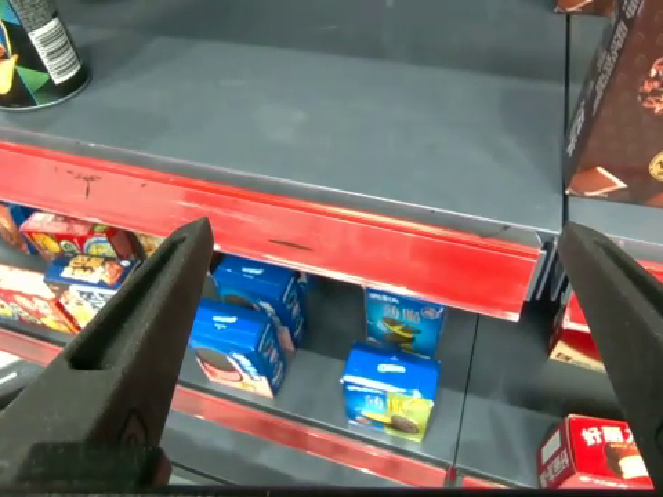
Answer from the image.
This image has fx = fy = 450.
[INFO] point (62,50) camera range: 30.5 centimeters
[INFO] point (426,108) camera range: 28.3 centimeters
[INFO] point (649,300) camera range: 9.0 centimeters
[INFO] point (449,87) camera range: 29.5 centimeters
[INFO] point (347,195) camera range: 24.0 centimeters
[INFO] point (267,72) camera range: 32.7 centimeters
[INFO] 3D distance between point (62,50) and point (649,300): 35.4 centimeters
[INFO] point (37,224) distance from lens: 71.3 centimeters
